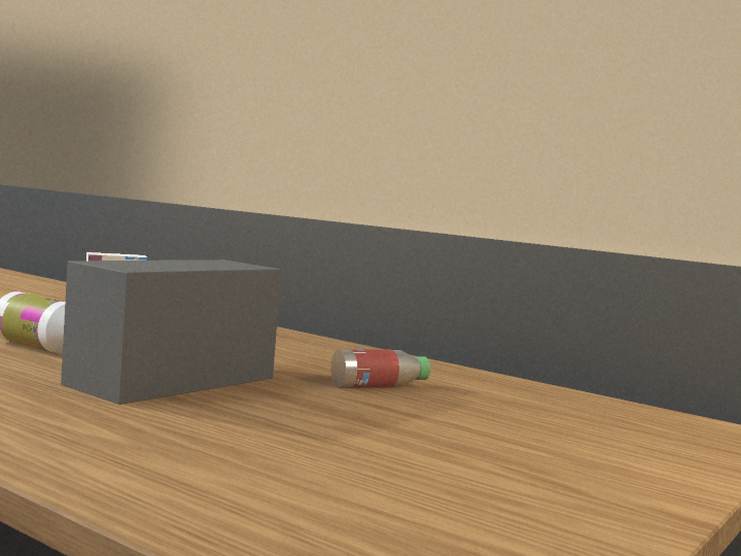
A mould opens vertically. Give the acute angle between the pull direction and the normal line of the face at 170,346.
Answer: 90°
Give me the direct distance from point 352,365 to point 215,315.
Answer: 176 mm
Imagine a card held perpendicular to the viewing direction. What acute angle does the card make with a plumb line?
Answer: 5°
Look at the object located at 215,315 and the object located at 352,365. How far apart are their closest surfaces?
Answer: 71 mm
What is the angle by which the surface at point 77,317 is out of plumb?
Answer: 0°
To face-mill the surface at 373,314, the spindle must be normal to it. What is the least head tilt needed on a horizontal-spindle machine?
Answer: 0°
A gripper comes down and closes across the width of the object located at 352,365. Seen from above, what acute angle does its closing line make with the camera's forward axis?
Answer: 25°
